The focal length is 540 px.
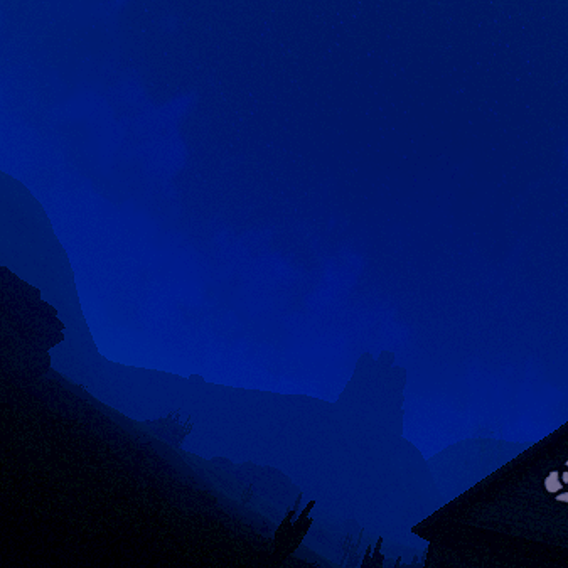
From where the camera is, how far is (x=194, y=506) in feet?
100

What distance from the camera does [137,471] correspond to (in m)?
28.4

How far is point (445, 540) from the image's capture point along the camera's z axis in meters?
19.0

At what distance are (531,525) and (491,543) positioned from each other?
5.32 ft

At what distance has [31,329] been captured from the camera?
40561 millimetres

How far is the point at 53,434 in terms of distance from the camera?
74.6 feet

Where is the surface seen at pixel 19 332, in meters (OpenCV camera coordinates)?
(-17.66, 3.55, 40.13)

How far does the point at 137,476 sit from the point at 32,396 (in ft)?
20.8

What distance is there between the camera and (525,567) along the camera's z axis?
56.4 ft

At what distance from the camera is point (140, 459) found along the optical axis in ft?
118

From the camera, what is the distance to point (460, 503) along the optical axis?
63.3 feet

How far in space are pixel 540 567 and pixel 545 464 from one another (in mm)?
3678

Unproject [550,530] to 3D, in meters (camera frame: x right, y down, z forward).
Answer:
(9.51, 8.75, 17.35)

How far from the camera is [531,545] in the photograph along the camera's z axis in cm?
1734

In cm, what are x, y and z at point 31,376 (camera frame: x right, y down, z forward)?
(-1520, 590, 3580)
